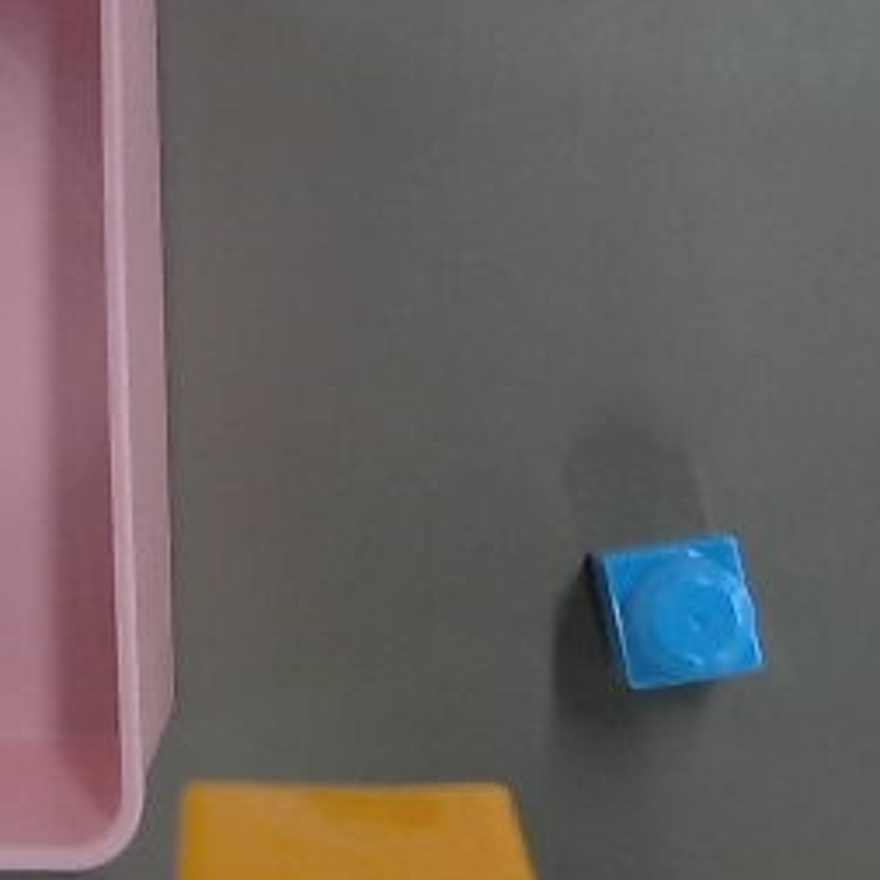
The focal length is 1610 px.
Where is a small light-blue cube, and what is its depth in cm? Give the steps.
Location: (676, 600)
Edges: (605, 625), (753, 601)
Size in pixels = √((753 − 605)² + (625 − 601)²) = 150 px
Physical size ≈ 3.5 cm
Depth = focal length × physical size / size in pixels = 1610 × 3.5 / 150 = 37.6 cm
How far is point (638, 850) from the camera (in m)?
0.411
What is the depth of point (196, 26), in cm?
44.6
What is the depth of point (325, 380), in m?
0.432
